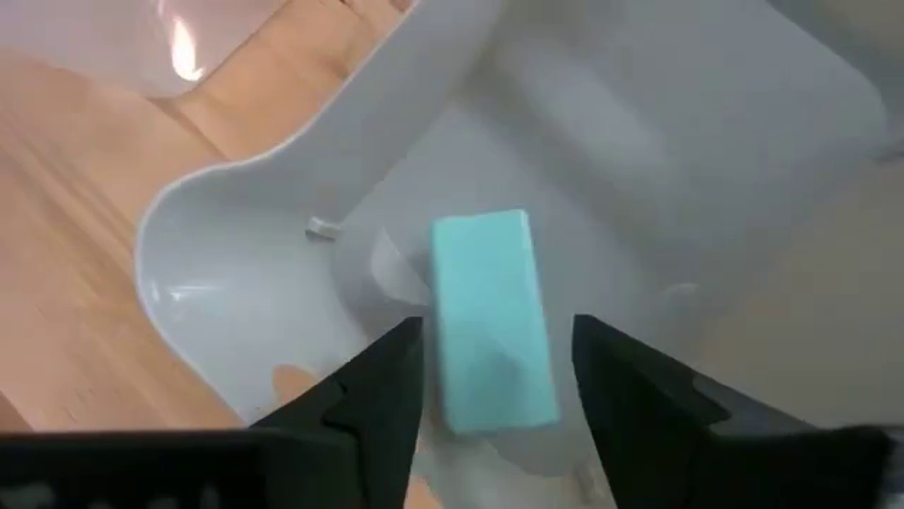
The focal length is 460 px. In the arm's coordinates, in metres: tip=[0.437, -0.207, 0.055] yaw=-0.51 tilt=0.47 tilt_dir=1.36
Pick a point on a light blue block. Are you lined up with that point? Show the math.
Light blue block: pixel (497, 386)
Going straight down, the gripper lands at: (509, 327)
Error right in the image ≈ -0.003 m
Error up in the image ≈ -0.017 m
Image right, in the arm's axes = (cos(yaw), sin(yaw)) = (cos(-0.51), sin(-0.51)) = (0.873, -0.488)
Image up, in the arm's axes = (-sin(yaw), cos(yaw)) = (0.488, 0.873)
Move = error right × image right + error up × image up = -0.003 × (0.873, -0.488) + (-0.017) × (0.488, 0.873) = (-0.011, -0.013) m
Target = tip + move = (0.437, -0.207) + (-0.011, -0.013) = (0.426, -0.220) m
Length of the move = √((-0.011)² + (-0.013)²) = 0.017 m
Lined up (within 0.02 m)? 0.017 < 0.02, so yes
